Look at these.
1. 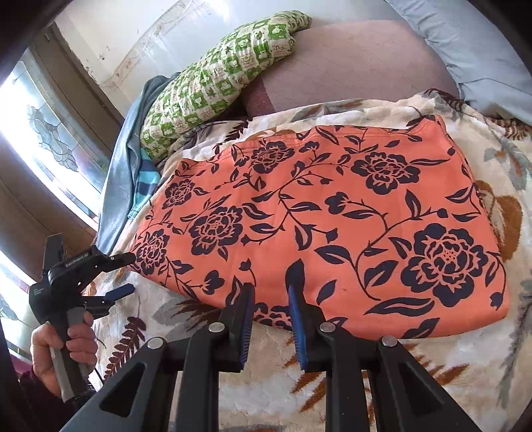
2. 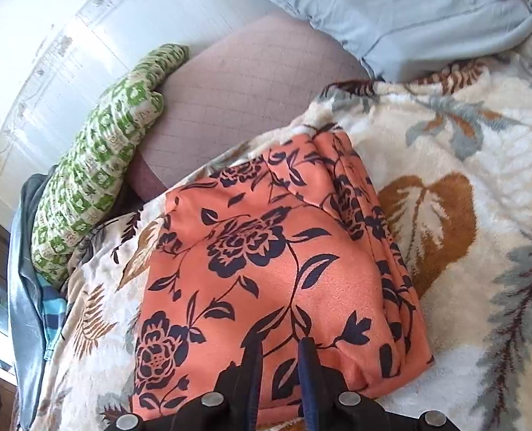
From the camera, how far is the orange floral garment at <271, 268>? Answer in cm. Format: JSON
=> {"value_cm": 19.0}
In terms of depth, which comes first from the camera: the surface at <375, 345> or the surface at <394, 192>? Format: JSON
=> {"value": "surface at <375, 345>"}
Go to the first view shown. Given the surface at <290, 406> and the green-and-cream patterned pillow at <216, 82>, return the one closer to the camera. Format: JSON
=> {"value": "surface at <290, 406>"}
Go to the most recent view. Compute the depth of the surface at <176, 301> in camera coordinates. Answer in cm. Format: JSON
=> {"value_cm": 21.5}
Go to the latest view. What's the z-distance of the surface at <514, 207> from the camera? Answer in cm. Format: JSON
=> {"value_cm": 16.1}
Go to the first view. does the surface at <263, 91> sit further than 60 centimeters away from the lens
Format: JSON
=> {"value": false}
